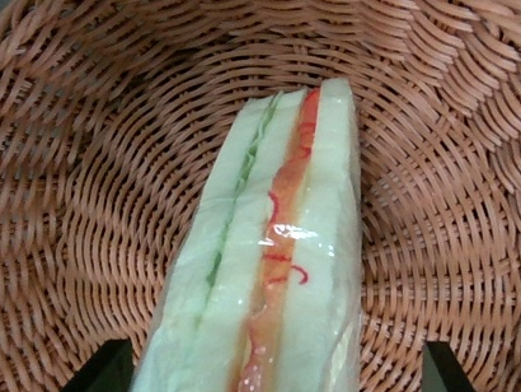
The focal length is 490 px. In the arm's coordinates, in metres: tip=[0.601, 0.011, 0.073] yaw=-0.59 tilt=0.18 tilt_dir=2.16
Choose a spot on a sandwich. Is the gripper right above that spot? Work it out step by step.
Sandwich: at (271, 311)
Where the gripper would land: (282, 347)
Offset right in the picture ≈ 0.005 m (measured in the arm's xy plane; from this camera angle, the point appears left of the landing spot)
Offset up in the picture ≈ 0.023 m
Picture right, in the arm's axes = (cos(yaw), sin(yaw)) = (cos(-0.59), sin(-0.59)) = (0.831, -0.556)
Picture up, in the arm's axes = (-sin(yaw), cos(yaw)) = (0.556, 0.831)
Move = offset right × picture right + offset up × picture up = 0.005 × (0.831, -0.556) + 0.023 × (0.556, 0.831) = (0.017, 0.016) m
Target = tip + move = (0.601, 0.011) + (0.017, 0.016) = (0.618, 0.027) m
Distance to move = √(0.017² + 0.016²) = 0.023 m
Lined up (within 0.02 m)? 0.023 ≥ 0.02, so no
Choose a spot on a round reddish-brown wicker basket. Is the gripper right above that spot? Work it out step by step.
Round reddish-brown wicker basket: at (506, 197)
Where the gripper would land: (282, 347)
Offset right in the picture ≈ 0.083 m
Offset up in the picture ≈ 0.043 m
Picture right, in the arm's axes = (cos(yaw), sin(yaw)) = (cos(-0.59), sin(-0.59)) = (0.831, -0.556)
Picture up, in the arm's axes = (-sin(yaw), cos(yaw)) = (0.556, 0.831)
Move = offset right × picture right + offset up × picture up = 0.083 × (0.831, -0.556) + 0.043 × (0.556, 0.831) = (0.093, -0.010) m
Target = tip + move = (0.601, 0.011) + (0.093, -0.010) = (0.694, 0.001) m
Distance to move = √(0.093² + (-0.010)²) = 0.094 m
Lined up (within 0.02 m)? 0.094 ≥ 0.02, so no
